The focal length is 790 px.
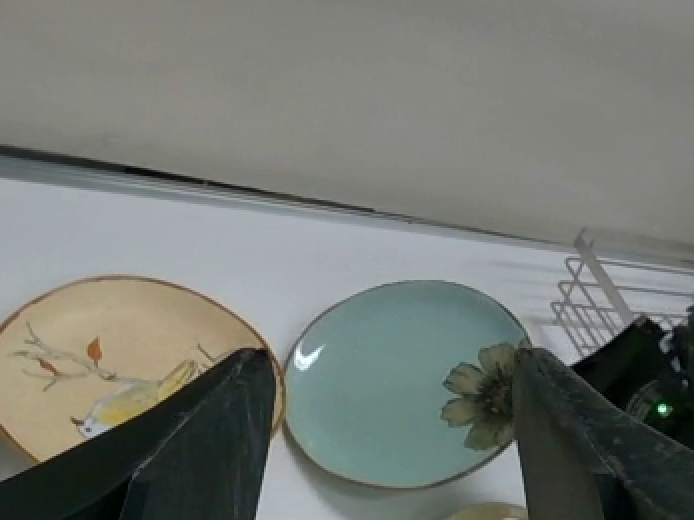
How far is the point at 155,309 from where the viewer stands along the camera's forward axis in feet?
2.010

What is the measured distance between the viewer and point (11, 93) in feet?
2.303

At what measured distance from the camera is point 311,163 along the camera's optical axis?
0.821 meters

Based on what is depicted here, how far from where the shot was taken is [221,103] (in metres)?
0.753

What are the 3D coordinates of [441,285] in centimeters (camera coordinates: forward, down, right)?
(62.7, 2.0, 7.6)

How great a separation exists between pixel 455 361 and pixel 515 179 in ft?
1.216

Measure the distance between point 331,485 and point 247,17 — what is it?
1.343 ft

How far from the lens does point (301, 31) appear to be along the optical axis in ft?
2.377

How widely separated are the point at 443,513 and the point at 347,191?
1.287 feet

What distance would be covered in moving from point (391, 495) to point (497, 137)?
0.442m

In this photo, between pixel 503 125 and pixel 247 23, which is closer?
pixel 247 23

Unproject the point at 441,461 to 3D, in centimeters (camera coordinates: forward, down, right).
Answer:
(54.7, 14.2, 6.7)

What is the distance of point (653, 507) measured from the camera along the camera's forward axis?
6.9cm

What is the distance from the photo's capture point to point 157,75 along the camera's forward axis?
0.721 m

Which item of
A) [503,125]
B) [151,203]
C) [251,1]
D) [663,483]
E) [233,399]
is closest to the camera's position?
[663,483]

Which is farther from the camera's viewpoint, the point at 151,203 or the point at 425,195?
the point at 425,195

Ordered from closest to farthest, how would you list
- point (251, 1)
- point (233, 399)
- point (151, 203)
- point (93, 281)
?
point (233, 399), point (93, 281), point (251, 1), point (151, 203)

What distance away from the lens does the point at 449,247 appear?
865 mm

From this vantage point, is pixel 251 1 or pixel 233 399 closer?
pixel 233 399

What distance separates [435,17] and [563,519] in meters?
0.702

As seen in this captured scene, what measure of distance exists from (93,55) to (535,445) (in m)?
0.658

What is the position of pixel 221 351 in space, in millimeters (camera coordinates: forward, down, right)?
(608, 70, -95)

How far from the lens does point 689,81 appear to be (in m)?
0.872
